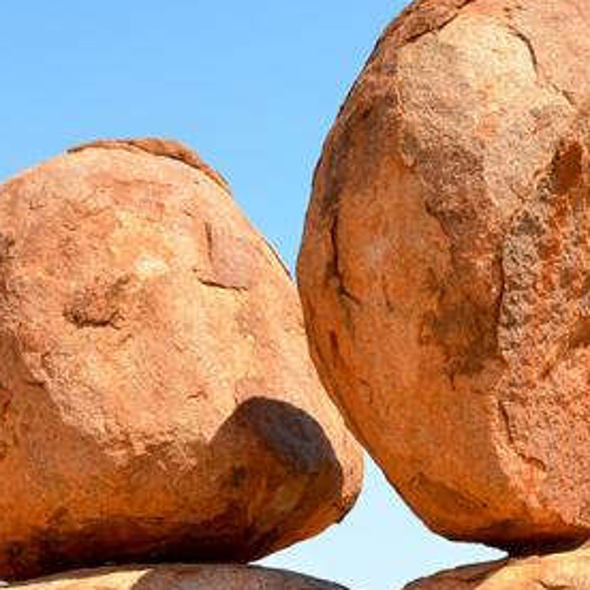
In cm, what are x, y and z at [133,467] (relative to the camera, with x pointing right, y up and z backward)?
(-95, -101, -1003)

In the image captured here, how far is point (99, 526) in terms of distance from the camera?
10278 mm

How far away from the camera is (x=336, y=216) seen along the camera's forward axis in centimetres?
863

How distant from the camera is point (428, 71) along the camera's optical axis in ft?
27.7

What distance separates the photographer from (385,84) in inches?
336

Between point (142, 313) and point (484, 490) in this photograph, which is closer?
point (484, 490)

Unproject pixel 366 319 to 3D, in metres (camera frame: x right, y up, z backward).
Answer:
(0.35, -0.12, -8.44)

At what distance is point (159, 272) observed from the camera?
415 inches

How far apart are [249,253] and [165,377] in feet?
4.36

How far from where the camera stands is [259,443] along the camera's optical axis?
10.4 meters

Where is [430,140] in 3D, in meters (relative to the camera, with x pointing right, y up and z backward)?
(0.65, 0.74, -8.26)

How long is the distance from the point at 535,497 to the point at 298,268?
1.72 metres

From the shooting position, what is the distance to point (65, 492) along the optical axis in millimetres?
10073

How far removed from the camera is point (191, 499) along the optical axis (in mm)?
10221

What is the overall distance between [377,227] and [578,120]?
110 centimetres

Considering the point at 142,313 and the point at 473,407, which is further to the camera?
the point at 142,313

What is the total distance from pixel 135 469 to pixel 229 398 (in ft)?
2.50

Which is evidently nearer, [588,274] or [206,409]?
[588,274]

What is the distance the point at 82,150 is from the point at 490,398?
13.8 ft

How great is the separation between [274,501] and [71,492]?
4.38 ft

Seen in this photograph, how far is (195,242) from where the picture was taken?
1086 centimetres
